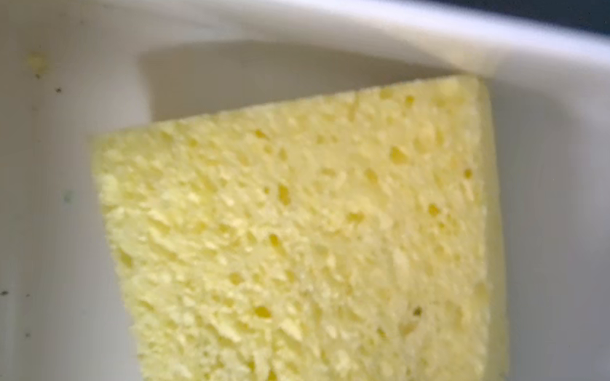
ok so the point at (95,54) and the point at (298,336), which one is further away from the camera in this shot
the point at (95,54)
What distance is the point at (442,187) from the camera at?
It's about 8.3 cm away.
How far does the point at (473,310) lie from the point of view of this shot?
Approximately 8.2 cm.
